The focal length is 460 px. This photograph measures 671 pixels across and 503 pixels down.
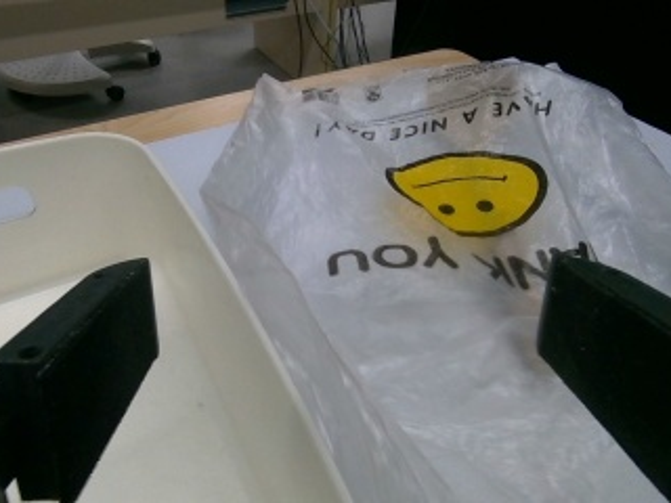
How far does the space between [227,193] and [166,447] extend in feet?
0.622

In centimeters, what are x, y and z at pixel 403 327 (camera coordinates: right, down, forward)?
(4.0, 4.6, 27.9)

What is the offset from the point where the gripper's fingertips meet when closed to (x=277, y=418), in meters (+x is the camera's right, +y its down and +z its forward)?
(-0.020, 0.050, 0.042)

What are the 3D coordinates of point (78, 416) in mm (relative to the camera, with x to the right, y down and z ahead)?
(-40, 26, 67)

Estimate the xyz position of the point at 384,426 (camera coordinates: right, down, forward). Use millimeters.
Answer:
(24, 89, 233)

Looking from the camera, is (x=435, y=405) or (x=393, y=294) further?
(x=393, y=294)

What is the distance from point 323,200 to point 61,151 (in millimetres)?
181

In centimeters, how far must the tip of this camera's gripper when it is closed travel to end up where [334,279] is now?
18.7

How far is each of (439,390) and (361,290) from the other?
7.8 centimetres

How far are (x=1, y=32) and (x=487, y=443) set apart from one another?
4.674 feet

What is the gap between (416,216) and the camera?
349 millimetres

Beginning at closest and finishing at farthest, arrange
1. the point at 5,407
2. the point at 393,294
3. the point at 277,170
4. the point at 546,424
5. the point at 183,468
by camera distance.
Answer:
the point at 5,407, the point at 183,468, the point at 546,424, the point at 393,294, the point at 277,170

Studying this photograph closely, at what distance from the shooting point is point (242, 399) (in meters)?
0.197

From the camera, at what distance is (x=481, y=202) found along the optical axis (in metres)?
0.348

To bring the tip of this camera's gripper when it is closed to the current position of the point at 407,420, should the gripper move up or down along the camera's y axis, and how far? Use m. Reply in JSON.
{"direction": "down", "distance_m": 0.079}

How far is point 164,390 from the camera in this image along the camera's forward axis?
0.757 feet

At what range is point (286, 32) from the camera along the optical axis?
1.792 m

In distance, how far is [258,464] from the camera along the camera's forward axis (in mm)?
201

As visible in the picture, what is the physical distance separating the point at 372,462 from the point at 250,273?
5.37 inches

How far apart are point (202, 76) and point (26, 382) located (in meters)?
1.987

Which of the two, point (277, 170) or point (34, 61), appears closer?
point (277, 170)

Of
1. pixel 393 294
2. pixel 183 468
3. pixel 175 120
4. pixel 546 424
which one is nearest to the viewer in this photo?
pixel 183 468

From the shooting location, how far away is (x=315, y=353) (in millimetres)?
260

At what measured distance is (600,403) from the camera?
0.084 meters

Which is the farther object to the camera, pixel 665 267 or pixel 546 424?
pixel 665 267

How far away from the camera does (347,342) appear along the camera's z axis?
0.877 ft

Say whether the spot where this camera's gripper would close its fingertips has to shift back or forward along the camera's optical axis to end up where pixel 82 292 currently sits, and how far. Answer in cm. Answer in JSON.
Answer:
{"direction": "back", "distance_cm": 3.6}
